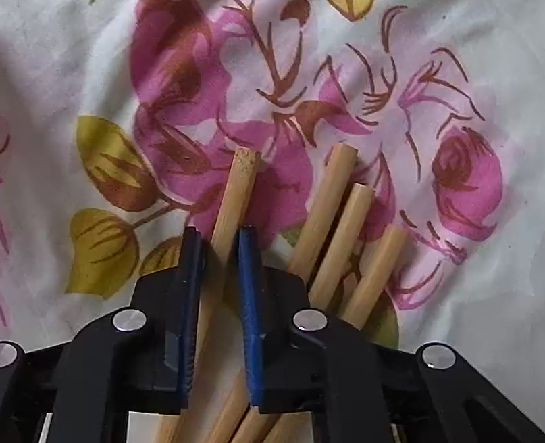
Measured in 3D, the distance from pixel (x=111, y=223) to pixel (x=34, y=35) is 72 mm.
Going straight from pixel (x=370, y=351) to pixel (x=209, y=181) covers 73 mm.
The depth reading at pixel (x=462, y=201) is 136 mm.
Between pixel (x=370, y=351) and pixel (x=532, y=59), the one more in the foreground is pixel (x=370, y=351).
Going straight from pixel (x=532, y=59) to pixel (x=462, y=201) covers 65 mm.
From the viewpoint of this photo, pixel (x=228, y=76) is 125 mm away.
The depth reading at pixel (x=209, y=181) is 128 mm.
